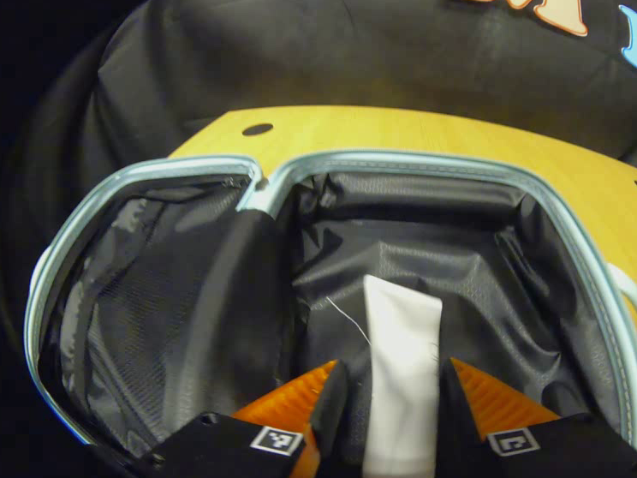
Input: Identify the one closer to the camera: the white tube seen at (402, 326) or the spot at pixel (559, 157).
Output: white tube seen at (402, 326)
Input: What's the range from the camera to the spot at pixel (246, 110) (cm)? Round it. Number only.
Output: 54
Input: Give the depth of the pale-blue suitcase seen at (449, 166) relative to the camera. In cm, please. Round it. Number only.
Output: 19
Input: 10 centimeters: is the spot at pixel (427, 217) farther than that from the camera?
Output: Yes
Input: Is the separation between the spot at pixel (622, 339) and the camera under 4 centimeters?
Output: No
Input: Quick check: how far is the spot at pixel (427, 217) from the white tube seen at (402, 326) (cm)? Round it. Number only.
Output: 11
